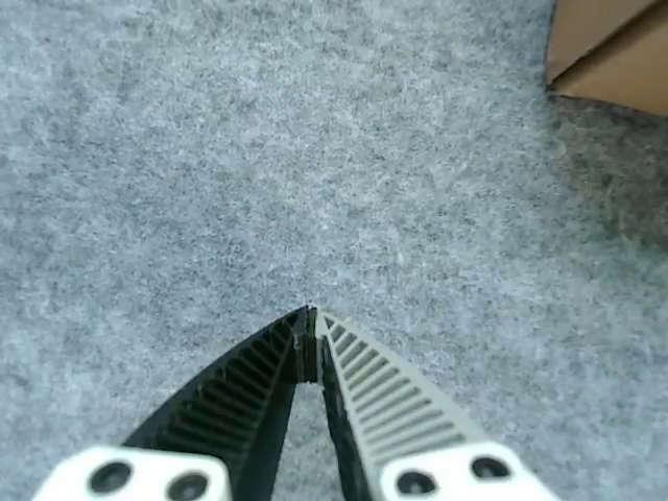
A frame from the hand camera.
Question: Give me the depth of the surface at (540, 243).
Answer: 0.135m

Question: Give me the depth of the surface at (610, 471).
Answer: 0.137m

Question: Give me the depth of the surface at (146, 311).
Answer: 0.135m

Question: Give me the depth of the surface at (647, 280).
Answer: 0.136m

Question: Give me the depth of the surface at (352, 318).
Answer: 0.135m

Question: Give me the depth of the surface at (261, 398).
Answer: 0.093m

